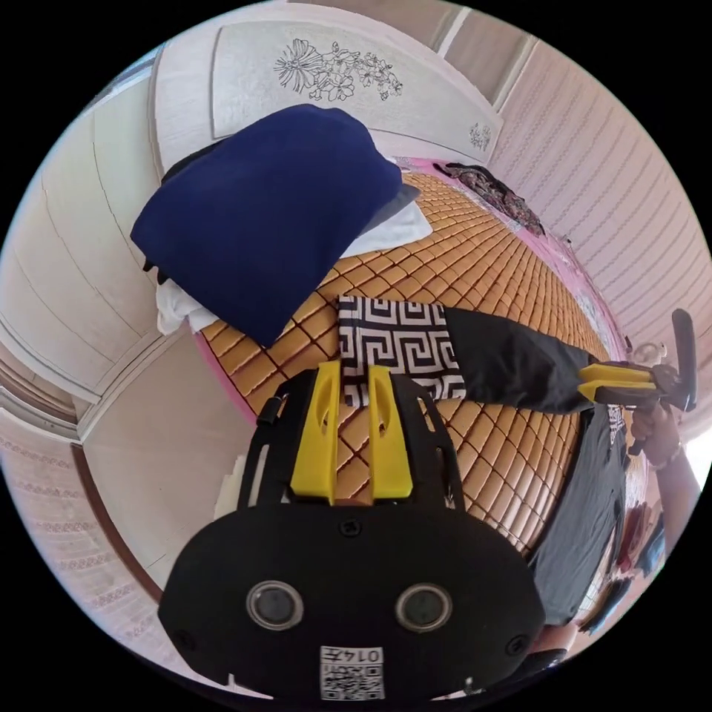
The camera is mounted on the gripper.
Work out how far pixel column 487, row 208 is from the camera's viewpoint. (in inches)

27.7

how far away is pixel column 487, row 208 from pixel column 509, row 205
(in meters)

0.262

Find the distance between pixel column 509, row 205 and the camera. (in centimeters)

75.7

